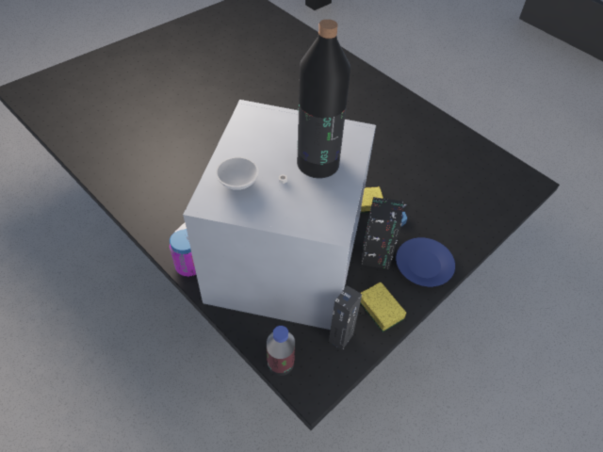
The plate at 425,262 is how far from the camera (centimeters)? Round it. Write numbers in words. One hundred thirty-three centimetres
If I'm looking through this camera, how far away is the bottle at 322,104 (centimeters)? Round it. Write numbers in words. Ninety-two centimetres
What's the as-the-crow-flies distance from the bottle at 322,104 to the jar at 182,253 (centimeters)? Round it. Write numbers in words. Fifty-one centimetres
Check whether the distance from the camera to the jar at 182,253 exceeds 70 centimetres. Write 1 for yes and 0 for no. 1
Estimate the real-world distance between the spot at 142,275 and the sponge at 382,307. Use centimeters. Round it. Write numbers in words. One hundred fifteen centimetres
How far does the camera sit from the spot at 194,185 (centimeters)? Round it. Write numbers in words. One hundred forty-eight centimetres
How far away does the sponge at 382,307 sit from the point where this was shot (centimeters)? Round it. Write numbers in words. One hundred twenty-two centimetres
